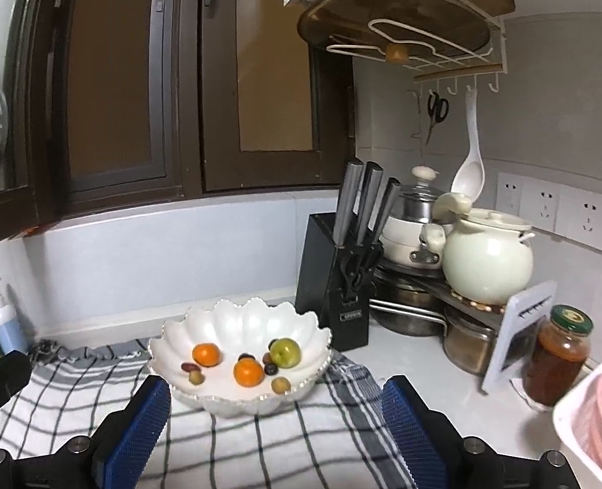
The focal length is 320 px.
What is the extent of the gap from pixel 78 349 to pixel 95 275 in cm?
15.3

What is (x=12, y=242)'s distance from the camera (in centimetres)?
43.1

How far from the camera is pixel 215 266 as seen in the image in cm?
62.0

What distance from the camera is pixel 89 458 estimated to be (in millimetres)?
57

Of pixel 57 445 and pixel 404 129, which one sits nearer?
pixel 57 445

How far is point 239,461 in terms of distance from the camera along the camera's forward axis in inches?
12.33

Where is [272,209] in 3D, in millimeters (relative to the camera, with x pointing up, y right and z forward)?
(71, -56, 638)

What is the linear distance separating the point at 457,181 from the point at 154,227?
558 millimetres

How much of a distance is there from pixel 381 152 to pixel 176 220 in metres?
0.47

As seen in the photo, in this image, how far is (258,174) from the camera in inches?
26.68

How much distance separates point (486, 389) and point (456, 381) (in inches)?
2.50

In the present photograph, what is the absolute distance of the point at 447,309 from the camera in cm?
51.6

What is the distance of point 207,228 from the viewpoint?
1.951 feet

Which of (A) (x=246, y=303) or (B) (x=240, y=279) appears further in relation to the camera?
(B) (x=240, y=279)

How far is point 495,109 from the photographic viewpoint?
0.53m

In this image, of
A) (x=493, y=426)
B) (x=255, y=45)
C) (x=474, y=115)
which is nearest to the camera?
(x=493, y=426)

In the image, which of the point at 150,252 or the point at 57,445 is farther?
the point at 150,252

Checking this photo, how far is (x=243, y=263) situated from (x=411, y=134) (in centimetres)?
48.8

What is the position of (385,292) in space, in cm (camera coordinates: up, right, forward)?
(-9.1, 16.5, 61.0)

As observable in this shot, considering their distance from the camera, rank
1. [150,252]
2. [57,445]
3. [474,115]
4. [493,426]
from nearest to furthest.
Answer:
[57,445] < [493,426] < [474,115] < [150,252]

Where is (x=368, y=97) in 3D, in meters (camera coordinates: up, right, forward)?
(0.341, 0.157, 0.676)

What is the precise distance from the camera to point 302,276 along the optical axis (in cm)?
60.4

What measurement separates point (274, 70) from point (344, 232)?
436 mm
